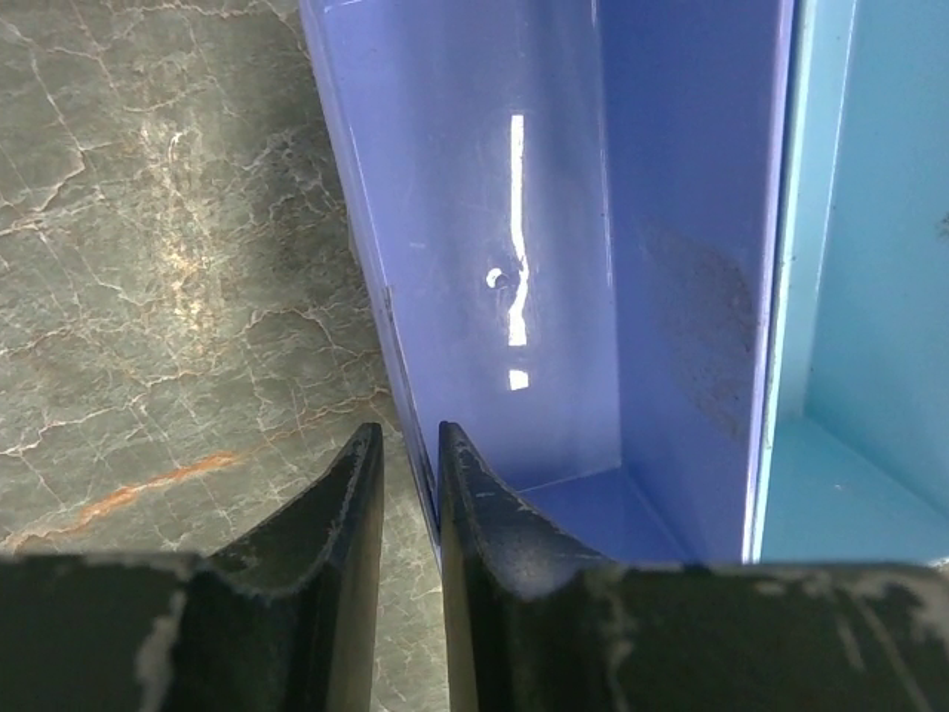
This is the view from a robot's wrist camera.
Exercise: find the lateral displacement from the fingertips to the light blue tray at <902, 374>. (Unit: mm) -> right 143 millimeters
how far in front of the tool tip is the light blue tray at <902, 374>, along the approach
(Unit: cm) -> 3.2 centimeters
